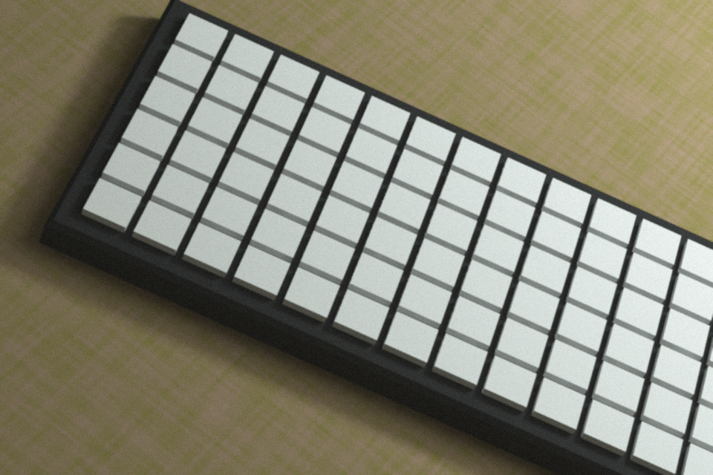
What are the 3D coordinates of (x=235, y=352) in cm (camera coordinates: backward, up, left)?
(-74.4, -4.0, 4.2)

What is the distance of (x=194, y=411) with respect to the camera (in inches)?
28.49

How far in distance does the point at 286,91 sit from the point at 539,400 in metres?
0.155

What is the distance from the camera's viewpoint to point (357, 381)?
749 mm

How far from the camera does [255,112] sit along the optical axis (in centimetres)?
79.5

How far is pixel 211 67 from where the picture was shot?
80.7 cm

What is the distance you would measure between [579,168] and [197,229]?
18.0 cm

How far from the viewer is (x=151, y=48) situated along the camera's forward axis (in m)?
0.803

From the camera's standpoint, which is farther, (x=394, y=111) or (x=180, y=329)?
(x=394, y=111)

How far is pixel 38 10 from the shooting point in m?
0.817

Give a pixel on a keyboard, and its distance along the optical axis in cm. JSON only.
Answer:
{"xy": [399, 253], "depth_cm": 77.4}

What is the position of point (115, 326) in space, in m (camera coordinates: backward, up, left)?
(-0.736, -0.030, 0.082)

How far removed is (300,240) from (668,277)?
0.476ft

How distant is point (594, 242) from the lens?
80.8cm

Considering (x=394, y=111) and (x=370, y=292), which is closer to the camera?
(x=370, y=292)

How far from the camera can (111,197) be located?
29.45 inches

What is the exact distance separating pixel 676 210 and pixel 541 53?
3.52 inches
